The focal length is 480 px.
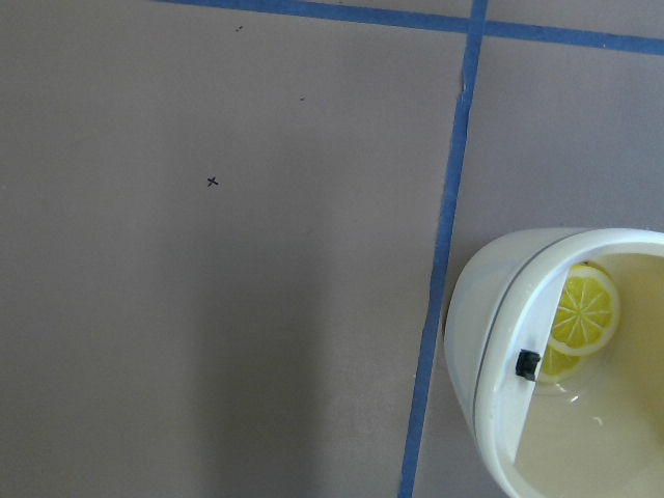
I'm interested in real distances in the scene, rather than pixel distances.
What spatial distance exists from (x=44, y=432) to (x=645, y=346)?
0.43 metres

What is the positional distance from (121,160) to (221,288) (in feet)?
0.39

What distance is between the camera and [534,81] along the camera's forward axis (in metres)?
0.33

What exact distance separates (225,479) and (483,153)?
303 millimetres

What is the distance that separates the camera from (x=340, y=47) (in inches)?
13.04

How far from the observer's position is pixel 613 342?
0.33 metres

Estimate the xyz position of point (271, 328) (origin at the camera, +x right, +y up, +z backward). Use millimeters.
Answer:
(-45, -59, -349)

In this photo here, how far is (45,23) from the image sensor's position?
1.126 feet

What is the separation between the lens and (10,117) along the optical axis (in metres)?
0.35

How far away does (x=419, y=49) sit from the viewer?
32.8cm

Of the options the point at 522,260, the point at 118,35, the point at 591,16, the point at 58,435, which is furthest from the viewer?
the point at 58,435

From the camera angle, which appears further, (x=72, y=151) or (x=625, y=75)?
(x=72, y=151)

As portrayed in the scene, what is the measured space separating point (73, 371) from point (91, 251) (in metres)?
0.09

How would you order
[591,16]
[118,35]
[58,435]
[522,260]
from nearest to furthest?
[522,260] → [591,16] → [118,35] → [58,435]

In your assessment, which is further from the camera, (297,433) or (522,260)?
(297,433)

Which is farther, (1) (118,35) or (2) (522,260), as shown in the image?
(1) (118,35)

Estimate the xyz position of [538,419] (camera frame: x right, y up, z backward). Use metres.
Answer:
(0.140, -0.117, -0.325)

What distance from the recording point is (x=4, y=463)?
37.0cm

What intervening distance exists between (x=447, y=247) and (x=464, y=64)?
12.5cm

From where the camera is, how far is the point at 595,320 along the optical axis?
0.33 metres

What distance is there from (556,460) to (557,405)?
60mm

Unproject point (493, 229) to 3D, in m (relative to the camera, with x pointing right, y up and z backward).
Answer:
(0.111, 0.012, -0.334)

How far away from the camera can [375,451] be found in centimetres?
35.1
